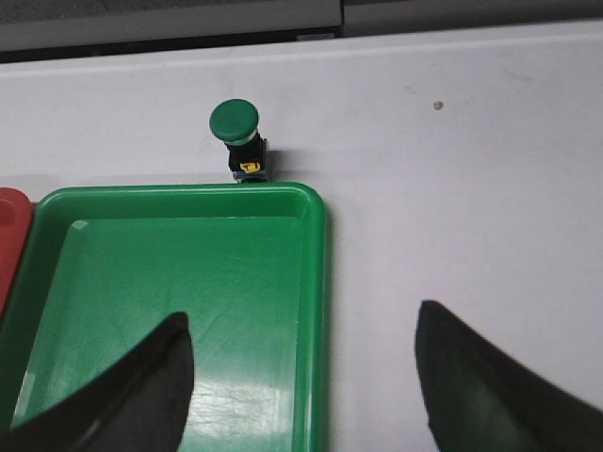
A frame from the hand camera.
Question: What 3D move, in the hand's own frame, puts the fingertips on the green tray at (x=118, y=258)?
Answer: 15.8 centimeters left / 10.3 centimeters down / 25.9 centimeters forward

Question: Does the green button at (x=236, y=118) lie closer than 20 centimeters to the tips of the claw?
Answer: no

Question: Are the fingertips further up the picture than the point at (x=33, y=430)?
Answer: yes

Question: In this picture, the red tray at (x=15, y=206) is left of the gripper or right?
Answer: left

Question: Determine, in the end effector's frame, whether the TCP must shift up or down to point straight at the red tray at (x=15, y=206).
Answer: down

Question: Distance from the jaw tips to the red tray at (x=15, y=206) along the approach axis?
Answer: 27.5 centimeters

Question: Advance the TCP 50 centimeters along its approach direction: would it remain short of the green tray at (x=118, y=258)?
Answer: no

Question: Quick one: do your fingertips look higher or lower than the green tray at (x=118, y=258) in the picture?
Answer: lower

